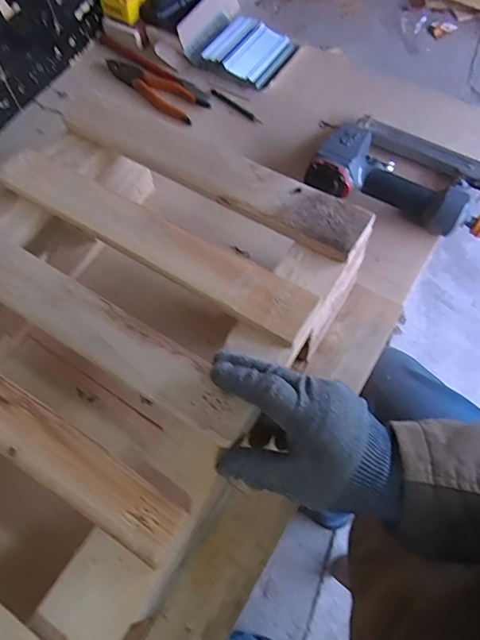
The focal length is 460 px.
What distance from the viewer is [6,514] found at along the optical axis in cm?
45.9

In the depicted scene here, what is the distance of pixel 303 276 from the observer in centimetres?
42.2

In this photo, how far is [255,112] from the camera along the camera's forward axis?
0.666 meters

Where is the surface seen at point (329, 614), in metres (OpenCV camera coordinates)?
(0.176, 0.582, 0.899)

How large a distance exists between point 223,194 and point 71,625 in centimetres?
37.0

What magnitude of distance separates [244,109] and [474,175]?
0.330m

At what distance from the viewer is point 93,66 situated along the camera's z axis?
27.96 inches

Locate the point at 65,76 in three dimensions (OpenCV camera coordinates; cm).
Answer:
(-27.2, -37.9, 71.0)

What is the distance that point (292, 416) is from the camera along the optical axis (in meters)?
0.316

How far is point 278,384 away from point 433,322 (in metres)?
0.944

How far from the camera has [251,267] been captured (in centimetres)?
40.5

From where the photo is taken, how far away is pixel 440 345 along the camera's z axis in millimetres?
1127

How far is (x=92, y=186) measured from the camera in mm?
454

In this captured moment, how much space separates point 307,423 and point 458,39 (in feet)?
5.153

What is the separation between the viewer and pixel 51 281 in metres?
0.406

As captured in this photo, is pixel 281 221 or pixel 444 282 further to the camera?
pixel 444 282

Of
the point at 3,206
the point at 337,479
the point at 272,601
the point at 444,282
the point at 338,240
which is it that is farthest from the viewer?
the point at 444,282

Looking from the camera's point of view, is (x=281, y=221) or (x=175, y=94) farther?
(x=175, y=94)

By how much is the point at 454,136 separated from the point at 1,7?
0.637 m

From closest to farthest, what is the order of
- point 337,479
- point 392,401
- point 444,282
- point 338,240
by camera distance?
point 337,479, point 338,240, point 392,401, point 444,282

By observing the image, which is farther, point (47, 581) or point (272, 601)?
point (272, 601)

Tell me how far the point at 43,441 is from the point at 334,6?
1.759m

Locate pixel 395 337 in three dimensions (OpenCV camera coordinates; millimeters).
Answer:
(386, 44, 1132)
